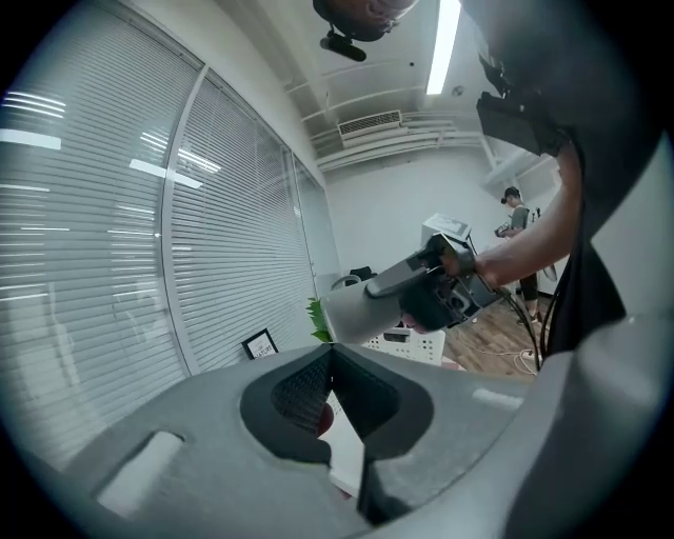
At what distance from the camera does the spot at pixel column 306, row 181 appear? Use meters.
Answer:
1.745
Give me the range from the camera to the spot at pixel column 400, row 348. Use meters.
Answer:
0.387
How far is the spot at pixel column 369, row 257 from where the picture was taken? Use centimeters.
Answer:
256.5
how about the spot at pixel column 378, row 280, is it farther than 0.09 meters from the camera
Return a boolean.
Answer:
True
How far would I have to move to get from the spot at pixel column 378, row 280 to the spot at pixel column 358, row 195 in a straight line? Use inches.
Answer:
106.5
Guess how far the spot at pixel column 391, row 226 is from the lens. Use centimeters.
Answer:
246.3
